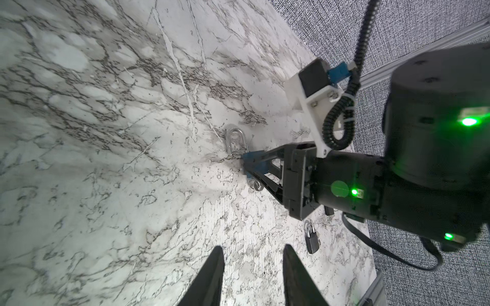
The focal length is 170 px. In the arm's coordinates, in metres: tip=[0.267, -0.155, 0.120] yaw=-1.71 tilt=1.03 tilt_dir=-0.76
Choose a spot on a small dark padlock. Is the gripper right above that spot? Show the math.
Small dark padlock: pixel (310, 234)
Going straight down, the gripper lands at: (170, 238)
Offset right in the image ≈ 0.273 m
Offset up in the image ≈ -0.012 m (as if seen from straight overhead; perspective puts the point's pixel above the landing spot)
Image right, in the arm's axes = (cos(yaw), sin(yaw)) = (cos(-1.71), sin(-1.71)) = (-0.139, -0.990)
Image up, in the arm's axes = (-sin(yaw), cos(yaw)) = (0.990, -0.139)
Move = offset right × image right + offset up × image up = 0.273 × (-0.139, -0.990) + (-0.012) × (0.990, -0.139) = (-0.050, -0.269) m
Goal = tip + move = (0.267, -0.155) + (-0.050, -0.269) = (0.217, -0.424) m
Length of the move = √((-0.050)² + (-0.269)²) = 0.274 m
Lined up (within 0.02 m)? 0.274 ≥ 0.02, so no
